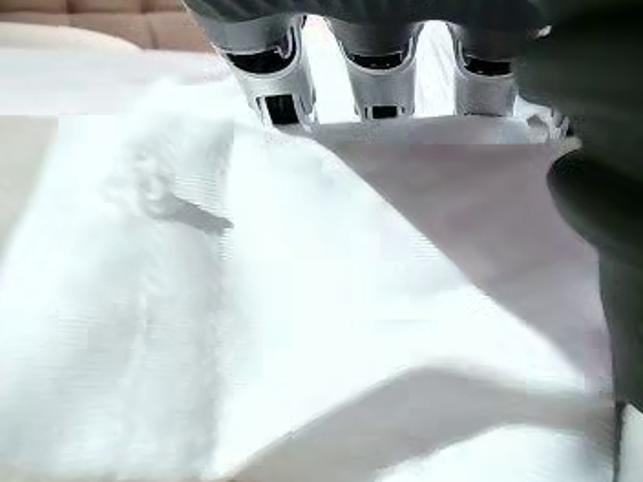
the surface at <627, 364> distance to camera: 0.056m
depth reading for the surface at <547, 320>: 0.080m
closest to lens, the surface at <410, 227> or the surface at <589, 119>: the surface at <589, 119>
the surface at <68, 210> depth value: 0.113m
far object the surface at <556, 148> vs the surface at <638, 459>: the surface at <556, 148>
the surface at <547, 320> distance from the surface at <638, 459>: 0.026m
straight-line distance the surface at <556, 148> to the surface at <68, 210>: 0.092m
